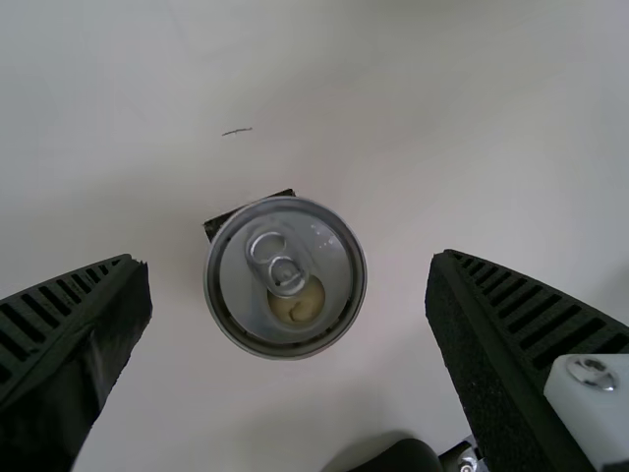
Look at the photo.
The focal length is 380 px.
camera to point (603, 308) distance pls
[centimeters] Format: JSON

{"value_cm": 31.6}

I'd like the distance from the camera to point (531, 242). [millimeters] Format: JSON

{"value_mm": 316}

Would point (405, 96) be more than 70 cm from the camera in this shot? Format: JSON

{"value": false}

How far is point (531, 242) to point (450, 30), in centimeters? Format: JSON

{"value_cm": 19.7}

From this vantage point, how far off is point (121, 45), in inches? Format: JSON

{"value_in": 11.4}

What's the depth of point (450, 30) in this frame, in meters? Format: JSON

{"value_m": 0.337}

